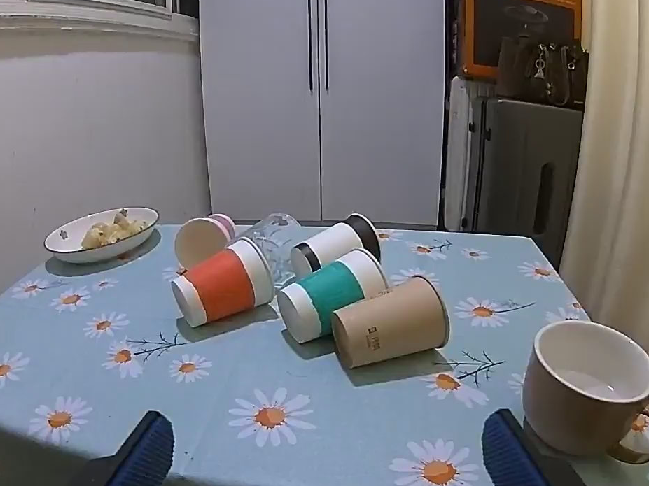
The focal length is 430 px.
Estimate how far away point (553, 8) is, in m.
1.031
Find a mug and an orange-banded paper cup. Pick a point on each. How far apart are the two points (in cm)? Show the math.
Mug: at (576, 415), depth ≈ 23.8 cm
Orange-banded paper cup: at (230, 282), depth ≈ 42.4 cm
Difference in the image plane ≈ 27.4 cm
Depth difference = 42.4 − 23.8 = 18.6 cm
Distance = √(difference in the image plane² + depth difference²) = √(27.4² + 18.6²) = 33.1 cm
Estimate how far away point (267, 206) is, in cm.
184.4
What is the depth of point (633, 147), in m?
0.871
